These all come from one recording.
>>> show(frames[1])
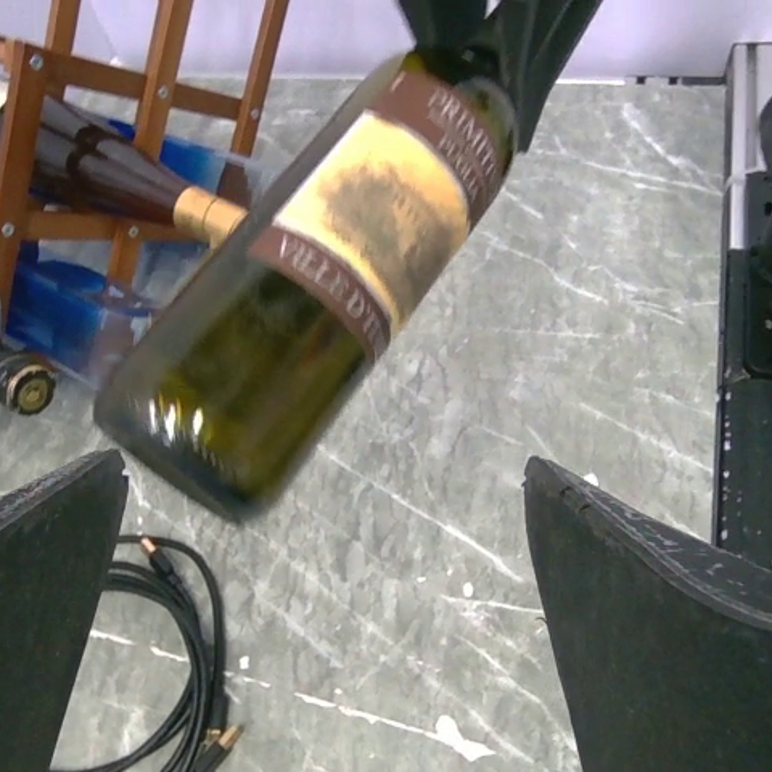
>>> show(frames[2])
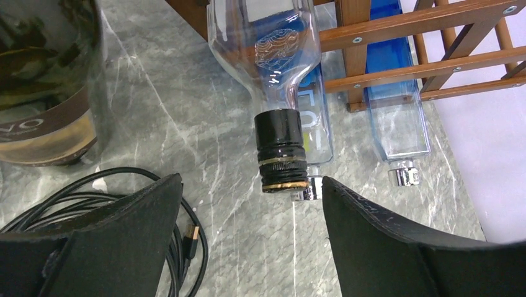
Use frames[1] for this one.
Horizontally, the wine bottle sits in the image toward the left.
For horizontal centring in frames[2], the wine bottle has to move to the right.
